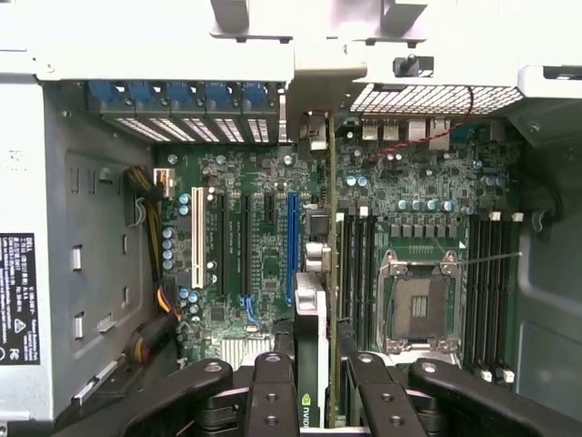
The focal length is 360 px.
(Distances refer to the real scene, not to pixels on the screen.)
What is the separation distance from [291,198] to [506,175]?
0.196m

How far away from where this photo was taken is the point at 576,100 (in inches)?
8.14

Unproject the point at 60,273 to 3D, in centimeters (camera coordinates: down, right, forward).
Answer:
(2.6, -11.7, 18.0)

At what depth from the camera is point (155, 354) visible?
10.25 inches

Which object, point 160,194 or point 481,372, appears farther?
point 481,372

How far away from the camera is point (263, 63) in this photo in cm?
16.3

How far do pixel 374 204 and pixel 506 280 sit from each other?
14.0 centimetres

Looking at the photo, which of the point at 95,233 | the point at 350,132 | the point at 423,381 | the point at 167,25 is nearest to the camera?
the point at 423,381

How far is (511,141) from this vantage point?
31.5 centimetres

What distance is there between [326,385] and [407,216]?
0.223m

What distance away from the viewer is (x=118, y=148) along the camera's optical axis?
0.245 meters

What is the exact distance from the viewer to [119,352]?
247 millimetres

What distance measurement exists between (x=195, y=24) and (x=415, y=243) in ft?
0.927

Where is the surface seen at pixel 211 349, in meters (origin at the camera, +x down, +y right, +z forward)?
(0.113, -0.071, 0.321)

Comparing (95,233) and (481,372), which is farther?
(481,372)

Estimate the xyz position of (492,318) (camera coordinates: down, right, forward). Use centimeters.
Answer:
(8.7, 18.5, 32.4)

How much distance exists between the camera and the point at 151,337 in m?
0.252

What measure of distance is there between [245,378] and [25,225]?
0.450ft

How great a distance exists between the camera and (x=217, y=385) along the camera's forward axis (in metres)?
0.094

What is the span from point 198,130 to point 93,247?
105mm

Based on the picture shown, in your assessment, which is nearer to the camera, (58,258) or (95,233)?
(58,258)

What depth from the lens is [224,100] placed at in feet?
0.649

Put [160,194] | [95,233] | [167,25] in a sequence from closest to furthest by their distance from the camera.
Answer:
[95,233] → [160,194] → [167,25]
